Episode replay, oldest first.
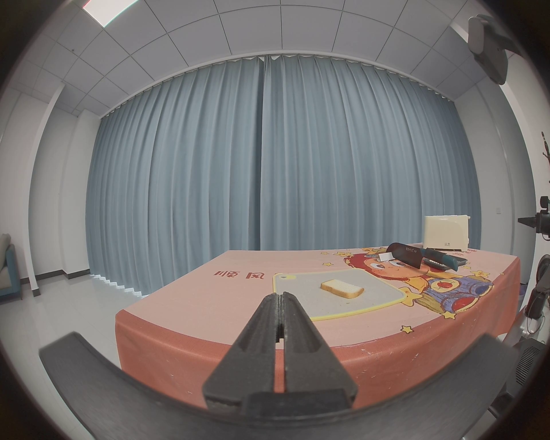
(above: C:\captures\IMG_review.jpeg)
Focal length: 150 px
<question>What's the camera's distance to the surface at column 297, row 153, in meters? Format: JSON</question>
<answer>{"value_m": 1.23}</answer>
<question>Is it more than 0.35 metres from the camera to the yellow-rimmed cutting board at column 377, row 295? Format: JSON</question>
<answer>{"value": false}</answer>
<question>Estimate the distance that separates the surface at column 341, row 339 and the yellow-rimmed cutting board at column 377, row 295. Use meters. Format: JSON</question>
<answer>{"value_m": 0.15}</answer>
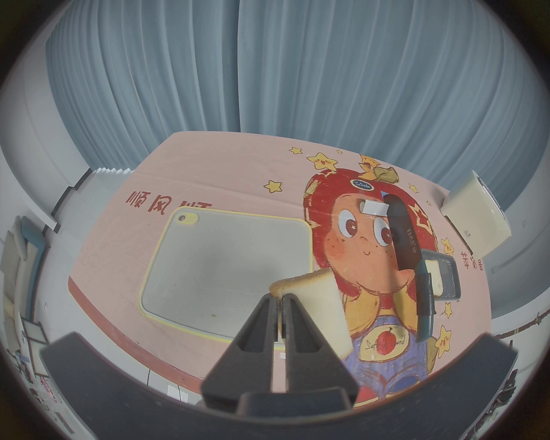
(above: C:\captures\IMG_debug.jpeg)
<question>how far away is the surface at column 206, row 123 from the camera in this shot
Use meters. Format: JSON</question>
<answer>{"value_m": 0.87}</answer>
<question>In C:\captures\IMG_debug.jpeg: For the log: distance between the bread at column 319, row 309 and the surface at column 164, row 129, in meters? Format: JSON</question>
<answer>{"value_m": 1.50}</answer>
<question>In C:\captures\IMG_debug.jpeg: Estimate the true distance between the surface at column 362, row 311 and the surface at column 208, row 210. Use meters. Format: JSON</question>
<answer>{"value_m": 0.31}</answer>
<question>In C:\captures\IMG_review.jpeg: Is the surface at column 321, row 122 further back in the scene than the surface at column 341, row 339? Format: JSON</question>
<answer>{"value": true}</answer>
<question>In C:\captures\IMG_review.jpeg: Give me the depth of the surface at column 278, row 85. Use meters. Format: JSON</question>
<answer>{"value_m": 1.23}</answer>
